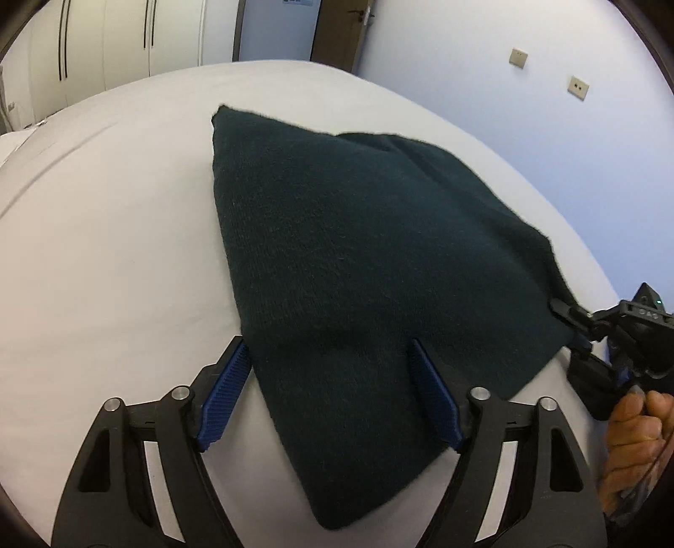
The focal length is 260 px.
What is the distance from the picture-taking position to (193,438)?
5.7 centimetres

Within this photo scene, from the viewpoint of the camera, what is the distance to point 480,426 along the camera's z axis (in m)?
0.059

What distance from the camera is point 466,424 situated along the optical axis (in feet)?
0.207

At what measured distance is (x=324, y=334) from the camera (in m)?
0.118

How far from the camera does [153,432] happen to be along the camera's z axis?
5.6cm

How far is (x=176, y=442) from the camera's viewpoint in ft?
0.169

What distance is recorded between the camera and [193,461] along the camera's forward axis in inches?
1.88

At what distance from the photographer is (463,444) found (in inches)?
2.33
